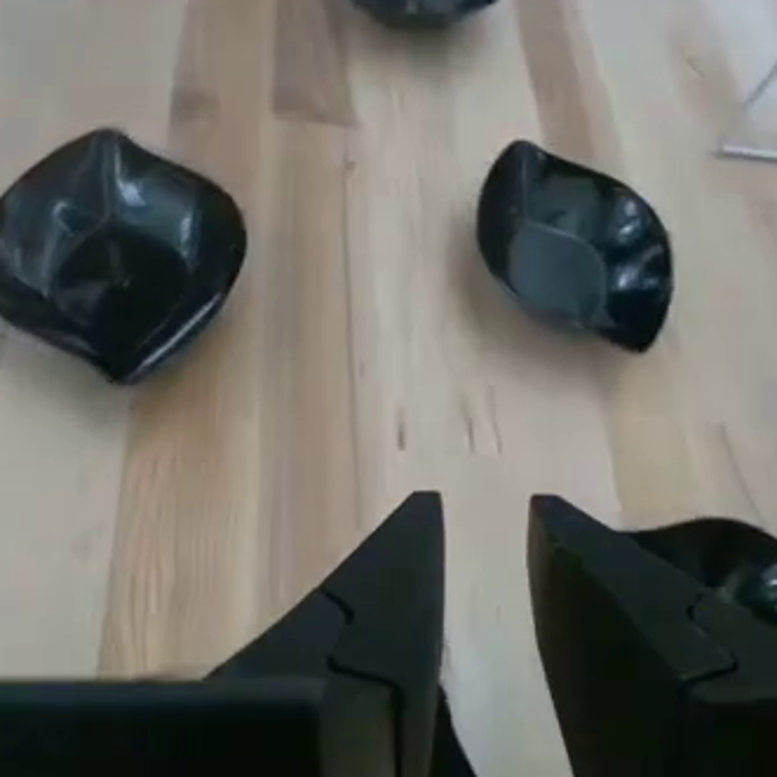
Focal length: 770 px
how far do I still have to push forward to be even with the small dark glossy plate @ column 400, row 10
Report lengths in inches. 12.8 inches along the approach axis.
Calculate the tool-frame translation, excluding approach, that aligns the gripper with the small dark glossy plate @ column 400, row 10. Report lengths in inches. You'd move 0.7 inches to the left and 4.0 inches up.
